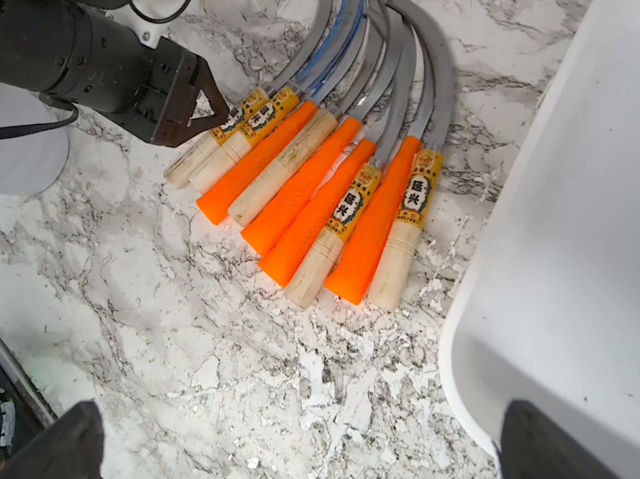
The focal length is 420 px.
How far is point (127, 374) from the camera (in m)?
0.38
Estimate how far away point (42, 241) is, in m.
0.46
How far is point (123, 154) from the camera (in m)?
0.46
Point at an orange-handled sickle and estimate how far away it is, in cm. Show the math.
Location: (289, 251)
Edge pixels: (270, 276), (375, 147)
Span in pixels = √((375 - 270)² + (276 - 147)²) = 166 px
Actual span ≈ 14.3 cm
Depth = focal length × actual span / span in pixels = 420 × 14.3 / 166 = 36.2 cm
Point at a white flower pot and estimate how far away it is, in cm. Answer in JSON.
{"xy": [5, 167], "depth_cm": 40.9}
